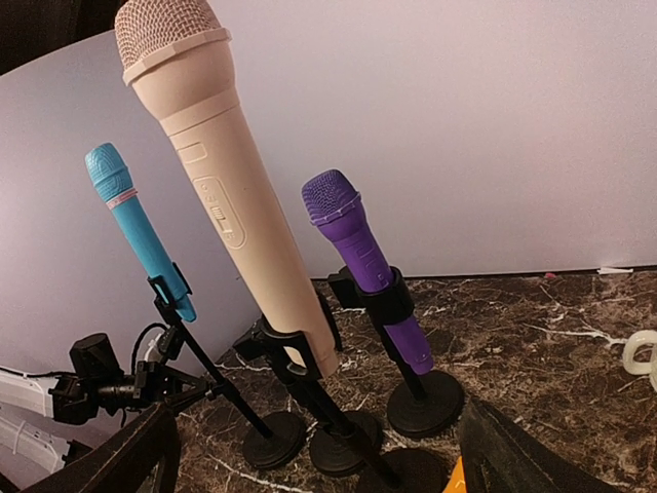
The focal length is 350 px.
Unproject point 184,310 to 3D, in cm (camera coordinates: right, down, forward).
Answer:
(-16.4, 7.7, 40.3)

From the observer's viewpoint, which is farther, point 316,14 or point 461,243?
point 461,243

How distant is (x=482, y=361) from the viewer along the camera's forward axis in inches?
17.73

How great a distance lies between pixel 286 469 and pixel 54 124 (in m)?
0.89

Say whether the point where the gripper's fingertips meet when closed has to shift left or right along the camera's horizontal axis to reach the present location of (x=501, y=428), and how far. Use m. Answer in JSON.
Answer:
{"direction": "right", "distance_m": 0.045}

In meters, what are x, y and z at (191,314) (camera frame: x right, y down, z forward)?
(-0.157, 0.083, 0.409)

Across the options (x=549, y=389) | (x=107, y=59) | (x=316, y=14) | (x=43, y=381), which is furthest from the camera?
(x=107, y=59)

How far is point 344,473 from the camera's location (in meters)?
0.39

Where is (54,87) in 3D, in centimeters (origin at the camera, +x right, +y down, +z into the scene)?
(-66.4, -40.0, 64.7)

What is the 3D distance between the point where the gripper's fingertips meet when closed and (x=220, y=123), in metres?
0.12

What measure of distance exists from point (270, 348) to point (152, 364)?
0.35 meters

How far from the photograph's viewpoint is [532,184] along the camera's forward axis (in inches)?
19.01

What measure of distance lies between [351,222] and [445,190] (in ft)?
1.23

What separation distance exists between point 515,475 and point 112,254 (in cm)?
87.8

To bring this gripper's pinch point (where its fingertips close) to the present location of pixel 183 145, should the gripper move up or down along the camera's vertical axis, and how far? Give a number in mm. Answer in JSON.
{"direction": "up", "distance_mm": 94}

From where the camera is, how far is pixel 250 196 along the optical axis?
0.494ft

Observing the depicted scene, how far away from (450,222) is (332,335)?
1.616 ft

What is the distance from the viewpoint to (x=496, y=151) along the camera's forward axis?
1.621ft

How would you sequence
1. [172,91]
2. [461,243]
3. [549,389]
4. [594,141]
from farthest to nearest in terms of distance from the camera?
[461,243] → [594,141] → [549,389] → [172,91]

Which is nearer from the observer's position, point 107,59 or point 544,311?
point 544,311

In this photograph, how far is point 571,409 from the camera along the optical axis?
306 millimetres

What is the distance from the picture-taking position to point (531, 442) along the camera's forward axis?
2.49 inches

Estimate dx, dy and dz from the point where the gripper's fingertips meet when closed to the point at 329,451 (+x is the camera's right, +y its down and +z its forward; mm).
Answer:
(13, 228, 334)

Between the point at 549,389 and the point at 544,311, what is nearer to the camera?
the point at 549,389

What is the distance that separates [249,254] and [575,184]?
1.672ft

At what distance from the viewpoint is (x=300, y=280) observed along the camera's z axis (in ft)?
0.60

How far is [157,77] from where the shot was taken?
113 mm
